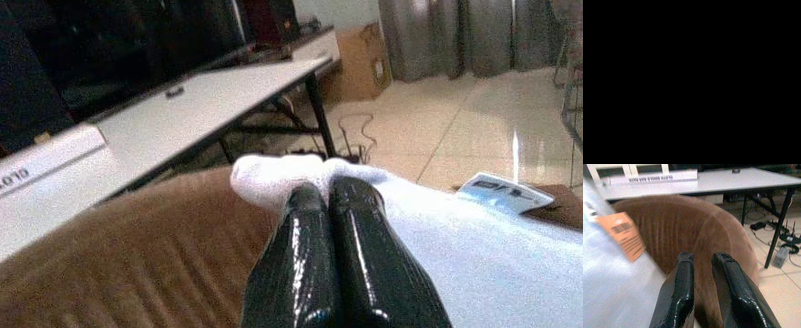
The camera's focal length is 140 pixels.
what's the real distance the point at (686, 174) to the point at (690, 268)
1055 millimetres.

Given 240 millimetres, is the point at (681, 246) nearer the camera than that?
No.

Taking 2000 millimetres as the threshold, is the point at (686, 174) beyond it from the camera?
No.

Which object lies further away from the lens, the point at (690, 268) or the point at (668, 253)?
The point at (668, 253).

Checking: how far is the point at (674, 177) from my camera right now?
998 millimetres.

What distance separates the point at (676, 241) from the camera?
595 millimetres.

